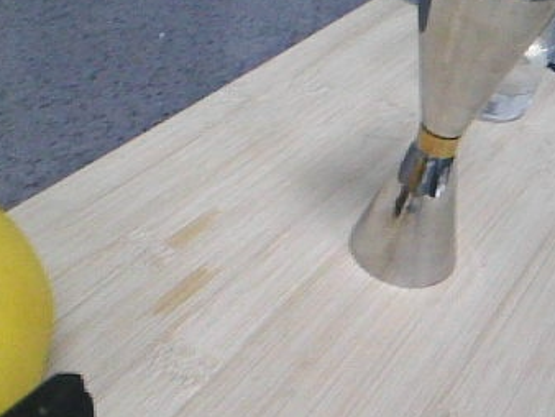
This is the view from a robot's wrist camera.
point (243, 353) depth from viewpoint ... 26 centimetres
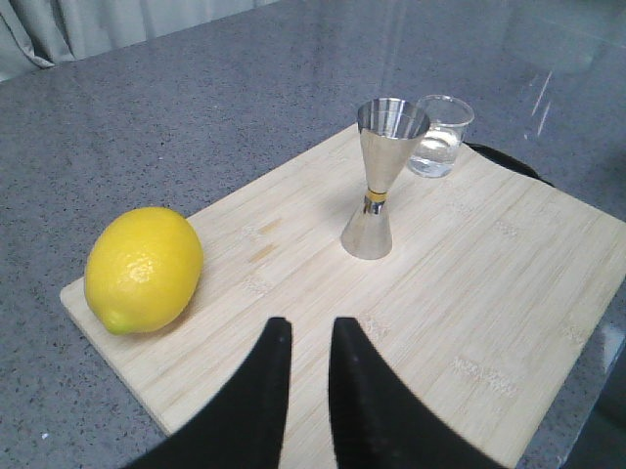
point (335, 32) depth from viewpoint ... 72 centimetres
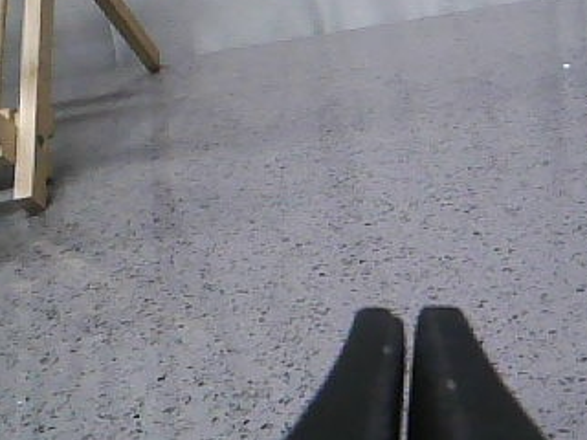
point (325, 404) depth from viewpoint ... 9 centimetres
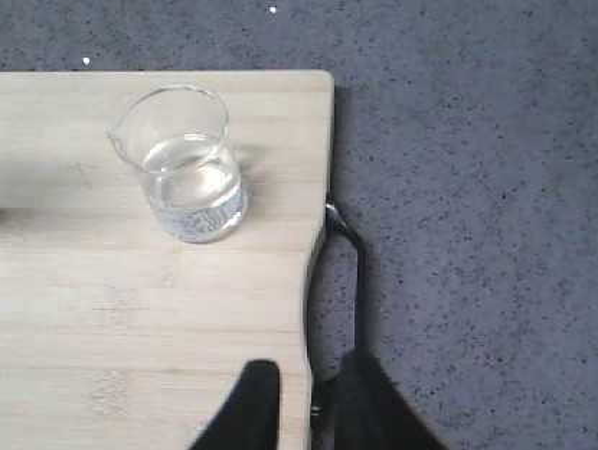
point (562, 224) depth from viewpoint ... 34 centimetres
